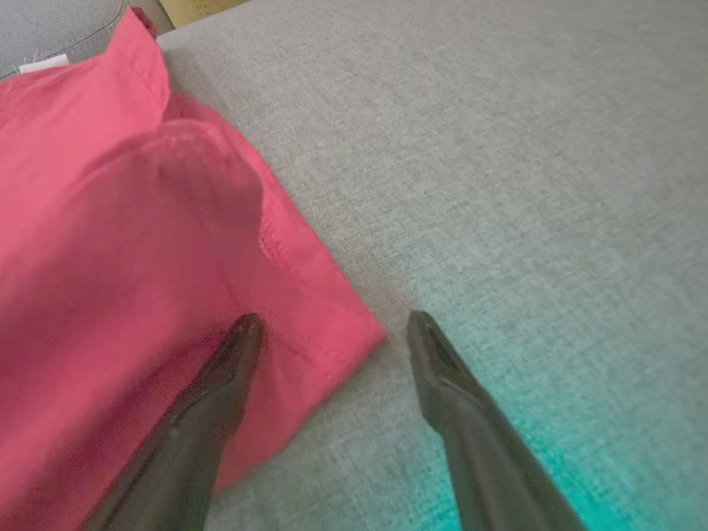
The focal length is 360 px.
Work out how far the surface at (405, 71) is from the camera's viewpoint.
16.6 cm
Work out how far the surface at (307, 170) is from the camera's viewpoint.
13.6 cm
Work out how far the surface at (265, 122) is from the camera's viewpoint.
15.3 cm
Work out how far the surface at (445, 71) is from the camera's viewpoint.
16.4 cm
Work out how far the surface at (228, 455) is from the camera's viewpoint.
8.5 cm
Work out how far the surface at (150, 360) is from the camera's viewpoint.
8.3 cm
